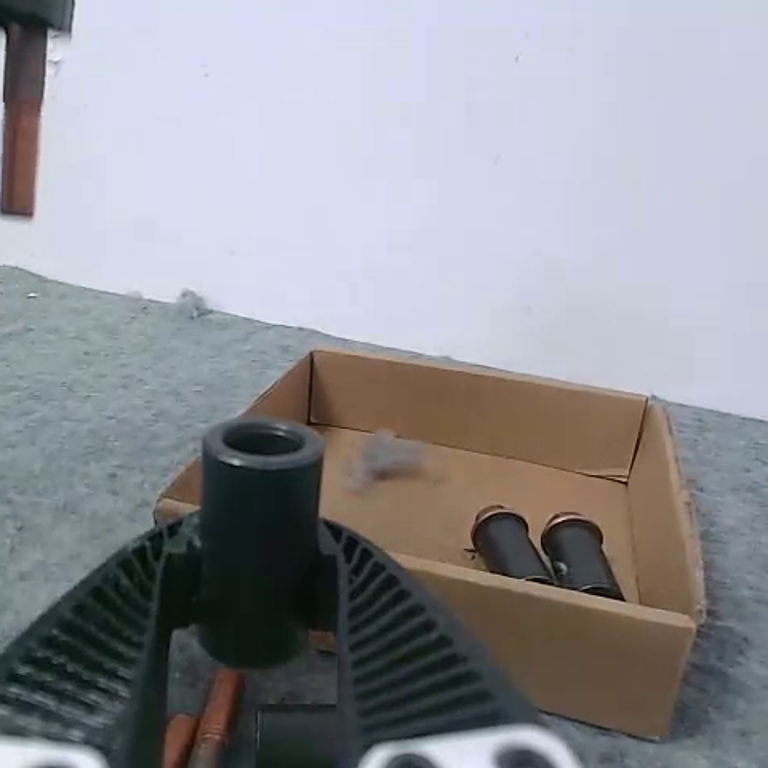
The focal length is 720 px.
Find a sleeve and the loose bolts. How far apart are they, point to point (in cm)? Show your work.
Sleeve: at (256, 530), depth ~ 10.6 cm
Loose bolts: at (223, 703), depth ~ 20.3 cm
Difference across the image ~ 7.0 cm
Depth difference = 20.3 - 10.6 = 9.7 cm
Distance = sqrt(difference across the image**2 + depth difference**2) = sqrt(7.0**2 + 9.7**2) = 12.0 cm
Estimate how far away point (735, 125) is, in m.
0.357
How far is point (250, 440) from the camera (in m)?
0.116
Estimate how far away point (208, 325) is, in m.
0.541
